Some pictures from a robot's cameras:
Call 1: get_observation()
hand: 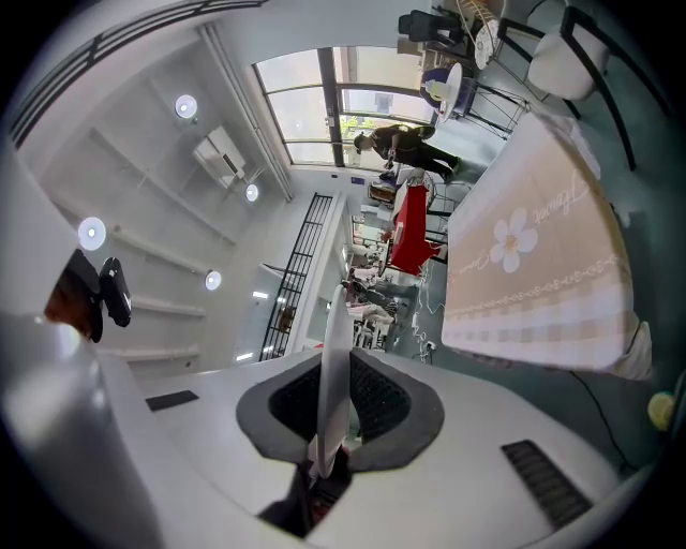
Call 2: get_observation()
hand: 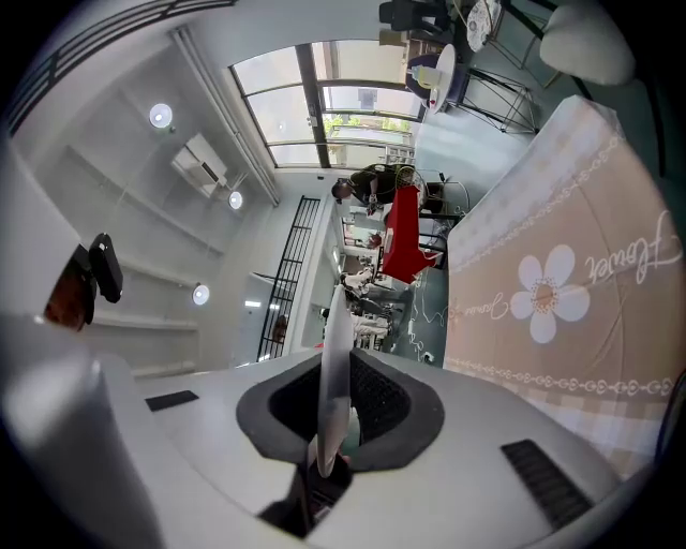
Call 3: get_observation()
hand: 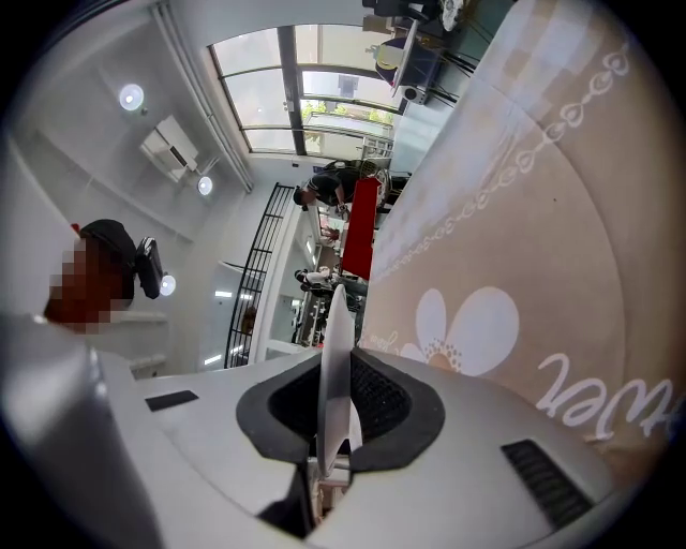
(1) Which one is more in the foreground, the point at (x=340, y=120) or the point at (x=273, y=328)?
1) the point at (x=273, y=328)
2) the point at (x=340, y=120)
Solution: 2) the point at (x=340, y=120)
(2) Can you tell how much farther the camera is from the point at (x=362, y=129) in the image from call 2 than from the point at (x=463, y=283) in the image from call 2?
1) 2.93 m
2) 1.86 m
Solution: 1) 2.93 m
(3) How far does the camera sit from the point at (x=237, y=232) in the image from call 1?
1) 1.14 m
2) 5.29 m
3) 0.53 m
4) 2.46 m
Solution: 2) 5.29 m
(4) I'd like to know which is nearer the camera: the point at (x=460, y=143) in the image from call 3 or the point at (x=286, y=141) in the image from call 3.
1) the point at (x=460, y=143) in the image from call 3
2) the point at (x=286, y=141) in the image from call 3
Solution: 1) the point at (x=460, y=143) in the image from call 3
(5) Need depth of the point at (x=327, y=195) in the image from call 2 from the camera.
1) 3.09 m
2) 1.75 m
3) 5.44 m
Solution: 3) 5.44 m
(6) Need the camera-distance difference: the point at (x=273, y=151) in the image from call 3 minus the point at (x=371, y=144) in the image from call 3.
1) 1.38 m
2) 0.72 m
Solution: 2) 0.72 m
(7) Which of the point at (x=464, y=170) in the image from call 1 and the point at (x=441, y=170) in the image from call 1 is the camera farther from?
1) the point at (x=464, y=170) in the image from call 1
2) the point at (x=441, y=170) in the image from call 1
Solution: 2) the point at (x=441, y=170) in the image from call 1
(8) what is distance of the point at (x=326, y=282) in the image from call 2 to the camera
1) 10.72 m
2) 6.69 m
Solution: 2) 6.69 m
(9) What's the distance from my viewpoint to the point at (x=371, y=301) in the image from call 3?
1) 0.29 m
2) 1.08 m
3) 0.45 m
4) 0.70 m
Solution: 3) 0.45 m
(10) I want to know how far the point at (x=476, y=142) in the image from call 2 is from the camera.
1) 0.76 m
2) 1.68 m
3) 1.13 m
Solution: 3) 1.13 m
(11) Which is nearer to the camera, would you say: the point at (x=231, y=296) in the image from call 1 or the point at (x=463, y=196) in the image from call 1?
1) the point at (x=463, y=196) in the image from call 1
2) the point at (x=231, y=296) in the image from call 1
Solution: 1) the point at (x=463, y=196) in the image from call 1
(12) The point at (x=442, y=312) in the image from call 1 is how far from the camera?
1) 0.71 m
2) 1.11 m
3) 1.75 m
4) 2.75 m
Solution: 3) 1.75 m
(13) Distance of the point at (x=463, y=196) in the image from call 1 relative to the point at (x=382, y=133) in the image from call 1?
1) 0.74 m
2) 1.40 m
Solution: 2) 1.40 m
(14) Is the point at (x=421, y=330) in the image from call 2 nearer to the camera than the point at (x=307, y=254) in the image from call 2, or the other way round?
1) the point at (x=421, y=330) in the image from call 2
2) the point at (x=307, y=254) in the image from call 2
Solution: 1) the point at (x=421, y=330) in the image from call 2
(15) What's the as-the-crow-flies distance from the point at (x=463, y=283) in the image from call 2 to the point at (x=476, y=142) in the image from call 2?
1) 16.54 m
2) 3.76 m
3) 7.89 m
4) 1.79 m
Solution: 4) 1.79 m
